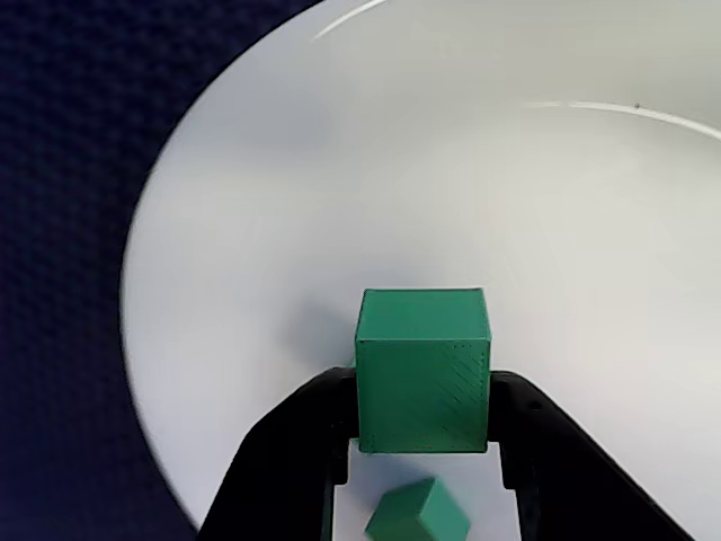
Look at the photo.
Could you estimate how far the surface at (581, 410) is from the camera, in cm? 17.7 centimetres.
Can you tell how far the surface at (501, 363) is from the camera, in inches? 7.0 inches.
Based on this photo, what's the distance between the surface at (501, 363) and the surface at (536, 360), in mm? 10 millimetres.
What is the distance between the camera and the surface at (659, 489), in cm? 17.6 centimetres.
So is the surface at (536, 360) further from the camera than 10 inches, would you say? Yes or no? No.
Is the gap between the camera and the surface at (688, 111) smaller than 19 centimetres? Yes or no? Yes.
